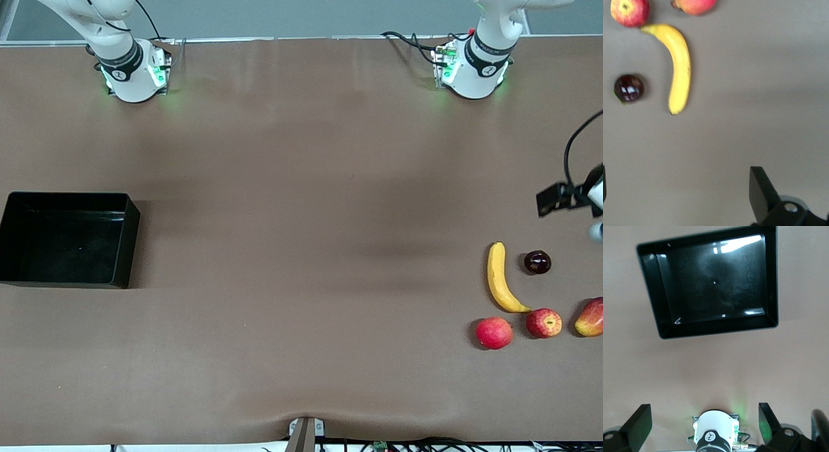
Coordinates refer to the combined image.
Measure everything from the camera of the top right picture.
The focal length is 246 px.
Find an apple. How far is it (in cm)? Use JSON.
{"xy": [629, 6], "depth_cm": 43.5}
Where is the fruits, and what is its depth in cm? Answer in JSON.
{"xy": [678, 90], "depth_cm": 49.4}
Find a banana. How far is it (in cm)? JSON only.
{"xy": [675, 65], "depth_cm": 48.2}
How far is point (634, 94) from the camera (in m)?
0.486
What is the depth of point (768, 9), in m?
0.486
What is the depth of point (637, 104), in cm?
53.7
